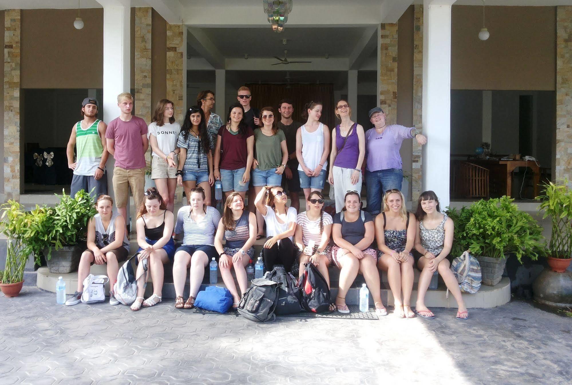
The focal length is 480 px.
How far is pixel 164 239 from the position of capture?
4.39 m

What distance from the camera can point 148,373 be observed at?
113 inches

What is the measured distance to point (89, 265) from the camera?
14.6 ft

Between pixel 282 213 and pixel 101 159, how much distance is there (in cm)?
207

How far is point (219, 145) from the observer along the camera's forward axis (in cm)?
495

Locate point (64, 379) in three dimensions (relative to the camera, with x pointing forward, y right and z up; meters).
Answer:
(2.78, -1.28, -1.08)

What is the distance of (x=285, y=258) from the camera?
4312 mm

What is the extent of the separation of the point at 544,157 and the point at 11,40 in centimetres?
1265

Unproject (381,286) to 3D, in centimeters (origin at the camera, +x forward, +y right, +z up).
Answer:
(452, 90, -88)

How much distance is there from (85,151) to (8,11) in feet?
17.4

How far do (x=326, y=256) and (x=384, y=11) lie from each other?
473 cm

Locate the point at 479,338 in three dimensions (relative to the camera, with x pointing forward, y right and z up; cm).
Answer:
(351, 142, -107)

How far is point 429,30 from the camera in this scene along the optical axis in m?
5.08

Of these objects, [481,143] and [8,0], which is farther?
[481,143]

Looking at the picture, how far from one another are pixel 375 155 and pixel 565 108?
546cm

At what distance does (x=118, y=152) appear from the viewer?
16.0ft

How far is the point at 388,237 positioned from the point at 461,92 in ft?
38.9

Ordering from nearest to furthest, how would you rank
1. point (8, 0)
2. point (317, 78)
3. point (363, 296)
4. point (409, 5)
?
point (363, 296)
point (409, 5)
point (8, 0)
point (317, 78)

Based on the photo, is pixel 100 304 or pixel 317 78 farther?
pixel 317 78

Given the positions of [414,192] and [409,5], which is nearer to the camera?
[409,5]

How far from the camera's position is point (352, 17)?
7.75m

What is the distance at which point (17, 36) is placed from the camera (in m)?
8.52

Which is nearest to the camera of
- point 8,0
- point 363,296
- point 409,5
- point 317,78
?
point 363,296
